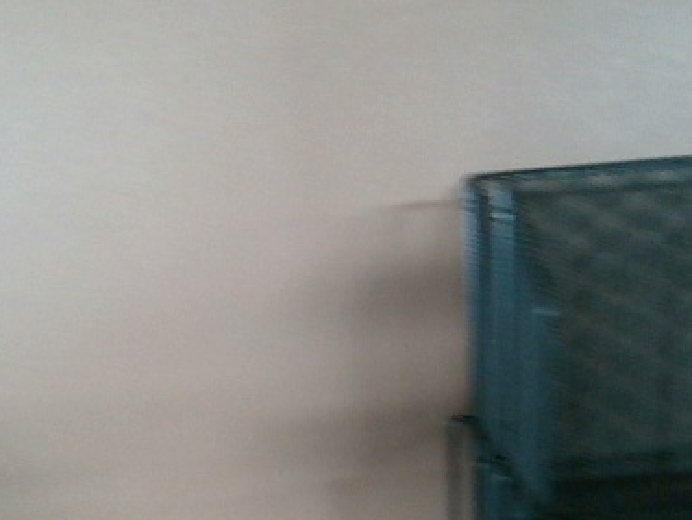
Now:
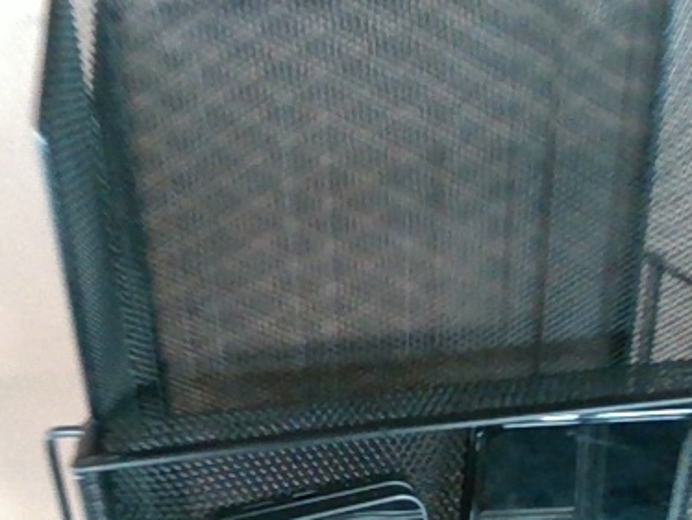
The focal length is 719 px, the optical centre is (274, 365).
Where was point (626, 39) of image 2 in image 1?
out of view
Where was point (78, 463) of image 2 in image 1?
out of view
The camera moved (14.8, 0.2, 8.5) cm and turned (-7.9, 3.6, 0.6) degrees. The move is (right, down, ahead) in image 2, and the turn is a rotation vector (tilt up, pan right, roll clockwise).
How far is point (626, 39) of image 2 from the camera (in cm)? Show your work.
Same point in image 1: out of view, so can't triangulate
Estimated depth ≈ 30.7 cm
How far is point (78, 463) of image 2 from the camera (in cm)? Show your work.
Same point in image 1: out of view, so can't triangulate
Estimated depth ≈ 19.3 cm
